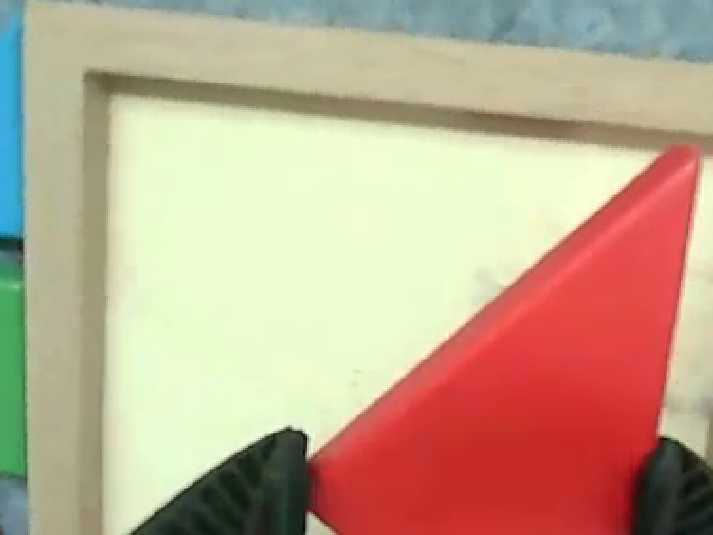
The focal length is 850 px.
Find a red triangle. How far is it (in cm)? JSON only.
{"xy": [547, 372], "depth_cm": 11.3}
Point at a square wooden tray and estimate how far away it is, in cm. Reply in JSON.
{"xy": [435, 55], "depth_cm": 12.1}
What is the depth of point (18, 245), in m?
0.14
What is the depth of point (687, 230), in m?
0.11
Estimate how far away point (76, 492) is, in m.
0.14
